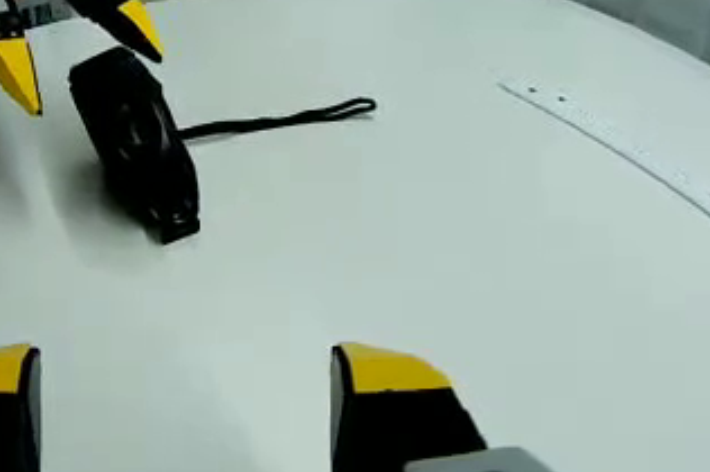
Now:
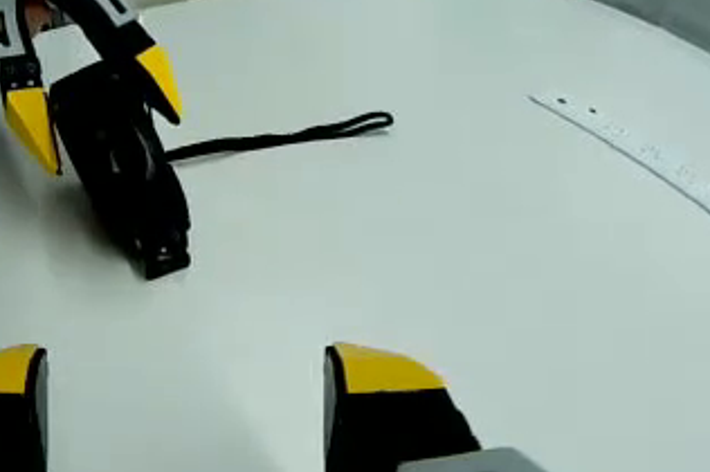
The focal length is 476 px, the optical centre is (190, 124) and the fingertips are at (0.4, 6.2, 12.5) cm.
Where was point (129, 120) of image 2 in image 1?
[146, 96]
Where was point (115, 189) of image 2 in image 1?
[132, 161]
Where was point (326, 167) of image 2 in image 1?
[315, 151]
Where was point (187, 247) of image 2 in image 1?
[197, 214]
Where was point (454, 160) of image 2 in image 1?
[435, 143]
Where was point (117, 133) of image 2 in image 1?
[137, 108]
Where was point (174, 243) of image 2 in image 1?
[186, 210]
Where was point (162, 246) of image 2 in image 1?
[175, 212]
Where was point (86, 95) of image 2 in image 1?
[98, 75]
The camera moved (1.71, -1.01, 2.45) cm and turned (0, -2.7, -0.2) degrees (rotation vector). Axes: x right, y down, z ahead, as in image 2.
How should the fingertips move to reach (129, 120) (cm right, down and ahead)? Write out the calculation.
Match in image 1: (146, 96)
Lens distortion: small
With the camera's turn undone = (146, 96) rotated by (0, 2.7, 0.2) degrees = (169, 96)
Shift in x = 169 − 129 = 40 px
Pixels from centre = 169 − 190 = -21 px
Depth = (focal length × move right − pixels from centre × move ahead) ÷ shift = (476 × 1.71 − (-21) × 2.45) ÷ 40 = (813.96 − (-51.45)) ÷ 40 = 865.41 ÷ 40 = 21.6 cm
Right of the camera = (x − centre x) × depth ÷ focal length = (129 − 190) × 21.6 ÷ 476 = -2.8 cm
Down from the camera = (y − centre y) × depth ÷ focal length = (120 − 124) × 21.6 ÷ 476 = -0.2 cm
Offset = (right, down, depth) − fingertips = (-2.8, -0.2, 21.6) − (0.4, 6.2, 12.5) = (-3.2, -6.4, 9.1) cm
If I closed now, would that point be between the fingertips? no
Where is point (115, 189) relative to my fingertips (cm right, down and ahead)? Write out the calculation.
Match in image 1: (132, 161)
Lens distortion: small
With the camera's turn undone = (132, 161) rotated by (0, 2.7, 0.2) degrees = (155, 161)
Shift in x = 155 − 115 = 40 px
Pixels from centre = 155 − 190 = -35 px
Depth = (focal length × move right − pixels from centre × move ahead) ÷ shift = (476 × 1.71 − (-35) × 2.45) ÷ 40 = (813.96 − (-85.75)) ÷ 40 = 899.71 ÷ 40 = 22.5 cm
Right of the camera = (x − centre x) × depth ÷ focal length = (115 − 190) × 22.5 ÷ 476 = -3.5 cm
Down from the camera = (y − centre y) × depth ÷ focal length = (189 − 124) × 22.5 ÷ 476 = 3.1 cm
Offset = (right, down, depth) − fingertips = (-3.5, 3.1, 22.5) − (0.4, 6.2, 12.5) = (-3.9, -3.1, 10.0) cm
If I closed now, would that point be between the fingertips? no
